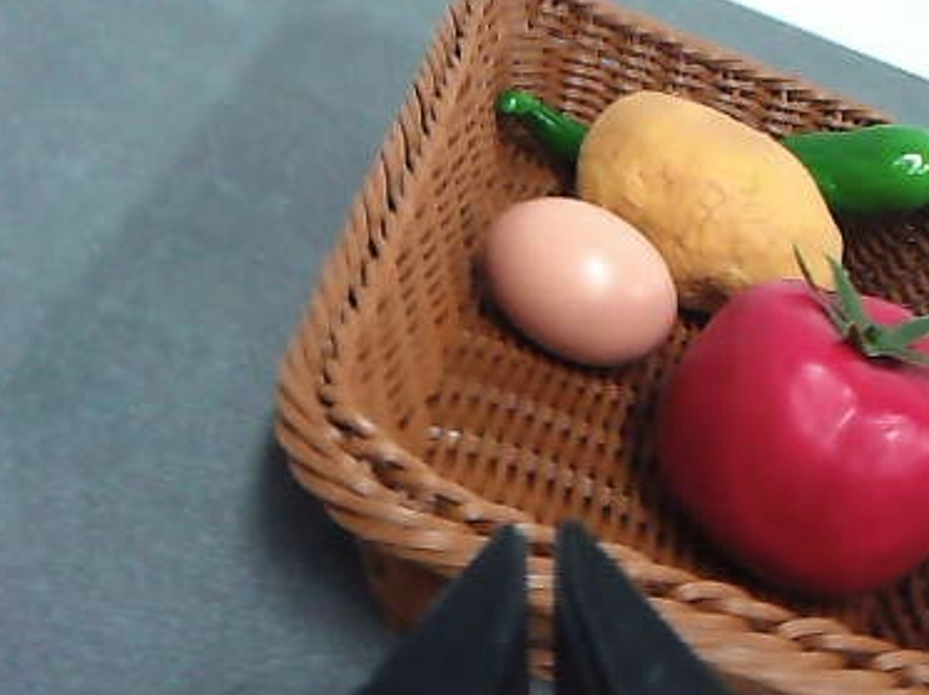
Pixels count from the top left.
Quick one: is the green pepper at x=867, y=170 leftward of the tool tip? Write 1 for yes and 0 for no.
0
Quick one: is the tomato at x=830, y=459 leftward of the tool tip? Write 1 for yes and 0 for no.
0
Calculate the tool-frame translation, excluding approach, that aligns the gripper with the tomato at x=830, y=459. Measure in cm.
6.3 right and 5.3 down
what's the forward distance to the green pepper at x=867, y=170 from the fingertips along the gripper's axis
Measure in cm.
28.3
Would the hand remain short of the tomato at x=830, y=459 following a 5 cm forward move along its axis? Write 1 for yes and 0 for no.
1
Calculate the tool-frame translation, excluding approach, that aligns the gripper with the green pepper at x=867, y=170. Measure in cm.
11.4 right and 3.1 down
